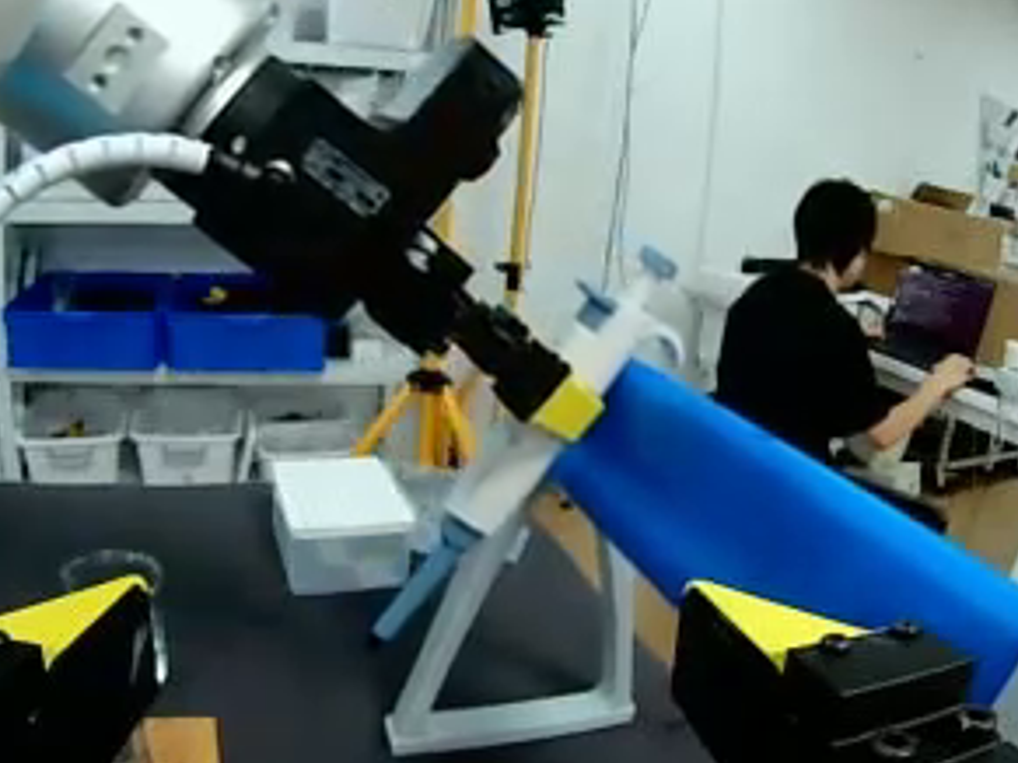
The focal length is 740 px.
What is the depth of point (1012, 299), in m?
2.279
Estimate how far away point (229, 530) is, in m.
0.659
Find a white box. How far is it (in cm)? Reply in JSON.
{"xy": [341, 509], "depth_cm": 58.4}
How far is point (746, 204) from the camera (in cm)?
279.8
